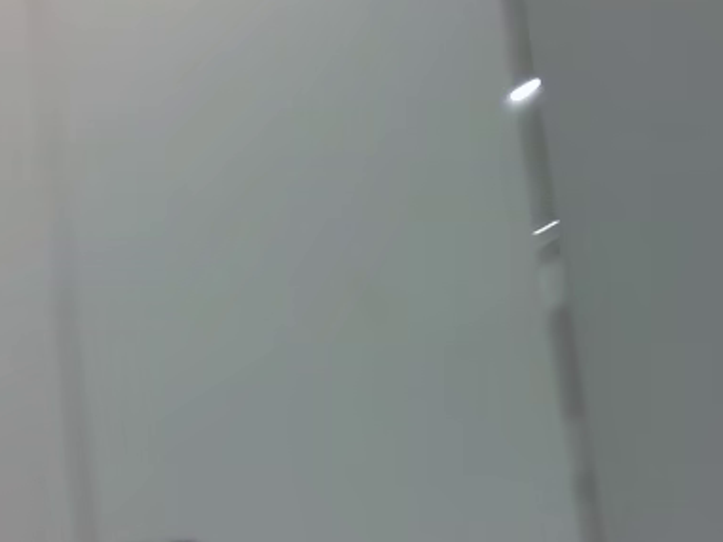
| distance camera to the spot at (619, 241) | 0.91 m |
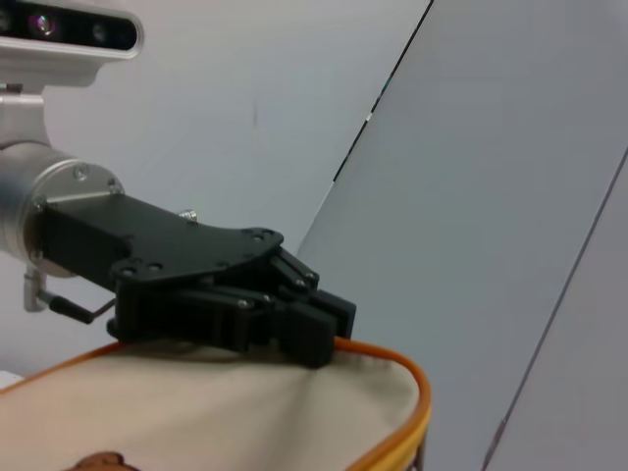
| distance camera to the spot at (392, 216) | 0.78 m |
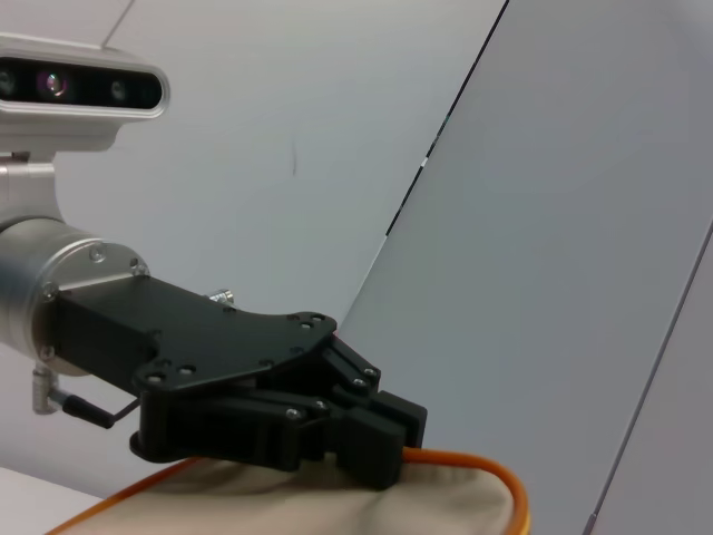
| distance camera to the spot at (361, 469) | 0.19 m |
